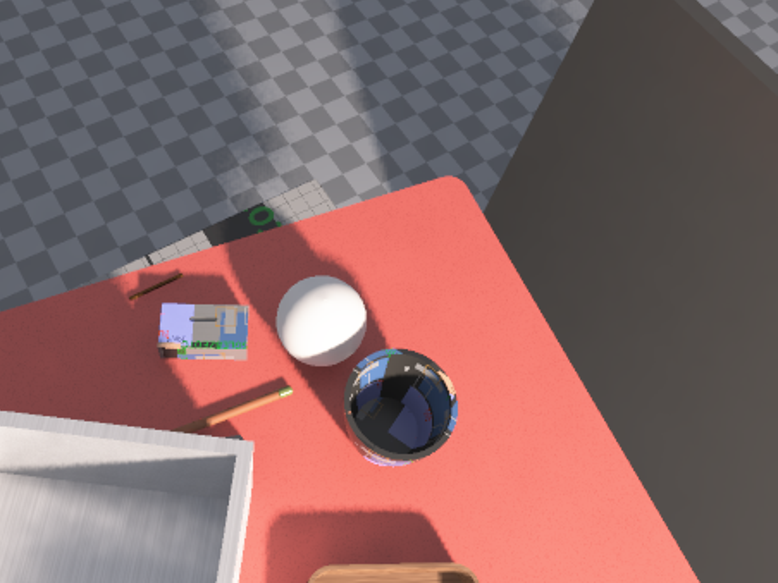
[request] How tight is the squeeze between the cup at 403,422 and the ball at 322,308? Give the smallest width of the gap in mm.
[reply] 20 mm.
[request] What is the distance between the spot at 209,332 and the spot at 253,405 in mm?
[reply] 67 mm.
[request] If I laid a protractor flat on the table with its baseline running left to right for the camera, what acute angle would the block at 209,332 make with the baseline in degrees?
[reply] 3°.
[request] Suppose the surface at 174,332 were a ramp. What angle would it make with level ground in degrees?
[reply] 0°.
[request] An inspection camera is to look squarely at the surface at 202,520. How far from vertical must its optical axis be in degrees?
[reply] 0°.
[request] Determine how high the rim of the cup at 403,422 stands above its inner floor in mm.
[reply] 66 mm.
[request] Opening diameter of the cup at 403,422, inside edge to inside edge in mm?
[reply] 74 mm.
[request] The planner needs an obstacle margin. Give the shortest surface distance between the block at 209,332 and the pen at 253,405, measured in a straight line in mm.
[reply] 34 mm.
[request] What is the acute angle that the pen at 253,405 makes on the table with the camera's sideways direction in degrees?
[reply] 26°.
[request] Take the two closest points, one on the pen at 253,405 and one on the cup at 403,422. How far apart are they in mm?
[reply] 47 mm.
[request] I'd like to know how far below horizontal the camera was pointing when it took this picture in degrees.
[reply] 62°.
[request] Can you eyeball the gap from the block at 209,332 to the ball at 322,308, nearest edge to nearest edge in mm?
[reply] 24 mm.
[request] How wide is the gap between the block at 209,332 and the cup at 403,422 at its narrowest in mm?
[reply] 88 mm.
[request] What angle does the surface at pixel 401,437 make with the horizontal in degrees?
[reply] 0°.
